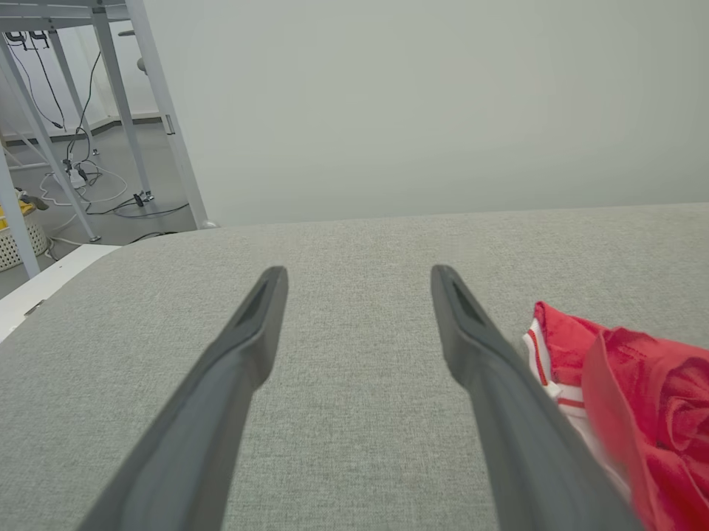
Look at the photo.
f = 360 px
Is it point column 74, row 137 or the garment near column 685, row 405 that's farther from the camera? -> point column 74, row 137
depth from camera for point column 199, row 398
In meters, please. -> 0.064 meters
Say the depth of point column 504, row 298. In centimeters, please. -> 29.3 centimeters
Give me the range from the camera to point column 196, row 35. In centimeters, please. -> 53.5 centimeters
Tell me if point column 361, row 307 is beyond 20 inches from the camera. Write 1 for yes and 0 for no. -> 0
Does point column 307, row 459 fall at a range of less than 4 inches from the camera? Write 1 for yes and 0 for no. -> 0
